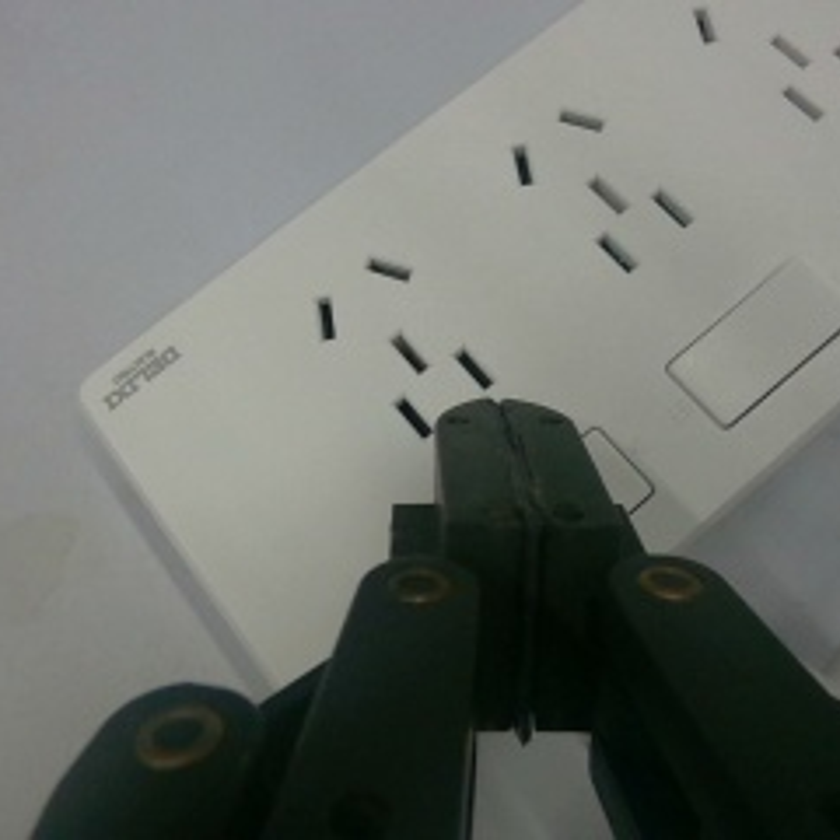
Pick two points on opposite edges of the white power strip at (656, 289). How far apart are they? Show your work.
Actual span: about 8.6 cm
Endpoints: (495, 73), (782, 457)
Span in the image = sqrt((782 - 495)^2 + (457 - 73)^2) = 479 px
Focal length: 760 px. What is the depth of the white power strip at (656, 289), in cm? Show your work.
Distance from the camera = focal length * actual span / span in the image = 760 * 8.6 / 479 = 13.6 cm
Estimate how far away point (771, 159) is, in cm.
13.1
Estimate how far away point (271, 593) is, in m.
0.12
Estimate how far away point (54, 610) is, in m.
0.15
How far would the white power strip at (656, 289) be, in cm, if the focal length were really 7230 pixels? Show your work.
Distance from the camera = focal length * actual span / span in the image = 7230 * 8.6 / 479 = 129.8 cm
